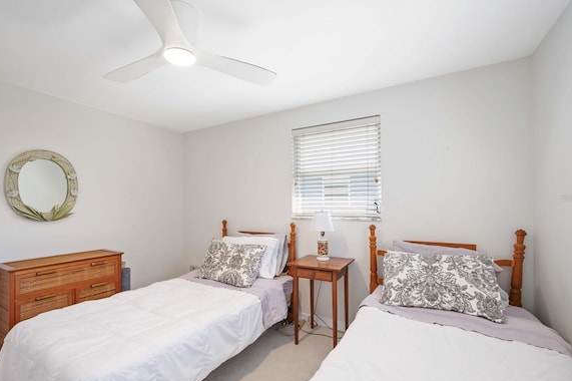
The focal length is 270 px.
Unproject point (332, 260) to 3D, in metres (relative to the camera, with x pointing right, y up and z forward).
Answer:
(0.45, -0.70, 2.69)

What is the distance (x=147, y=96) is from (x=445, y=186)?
2.99 metres

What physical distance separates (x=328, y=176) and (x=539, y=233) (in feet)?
5.73

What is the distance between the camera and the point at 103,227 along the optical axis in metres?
3.11

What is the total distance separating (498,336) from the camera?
153cm

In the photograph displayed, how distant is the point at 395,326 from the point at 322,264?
0.97 metres

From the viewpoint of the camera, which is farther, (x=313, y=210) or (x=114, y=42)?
(x=313, y=210)

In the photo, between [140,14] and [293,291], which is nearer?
[140,14]

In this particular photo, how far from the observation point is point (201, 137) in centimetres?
394

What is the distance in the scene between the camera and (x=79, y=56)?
6.58 feet

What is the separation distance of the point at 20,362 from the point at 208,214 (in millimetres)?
2527

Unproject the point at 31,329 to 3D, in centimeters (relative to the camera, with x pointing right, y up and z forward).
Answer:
(-153, -84, 155)

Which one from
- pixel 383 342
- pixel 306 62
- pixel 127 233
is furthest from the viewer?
pixel 127 233

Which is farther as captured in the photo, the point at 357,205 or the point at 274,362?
the point at 357,205

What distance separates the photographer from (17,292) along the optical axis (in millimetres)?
2125

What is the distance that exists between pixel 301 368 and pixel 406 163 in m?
2.00

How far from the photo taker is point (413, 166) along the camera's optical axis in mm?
2537

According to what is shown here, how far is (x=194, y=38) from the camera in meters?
1.62

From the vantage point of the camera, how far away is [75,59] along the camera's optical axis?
6.72ft

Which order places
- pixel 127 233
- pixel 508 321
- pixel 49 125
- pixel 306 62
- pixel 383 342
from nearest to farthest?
pixel 383 342
pixel 508 321
pixel 306 62
pixel 49 125
pixel 127 233

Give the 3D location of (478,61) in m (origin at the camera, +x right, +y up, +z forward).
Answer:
(1.51, 1.01, 2.22)

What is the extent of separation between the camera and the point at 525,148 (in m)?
2.15

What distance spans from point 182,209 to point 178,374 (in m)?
2.91
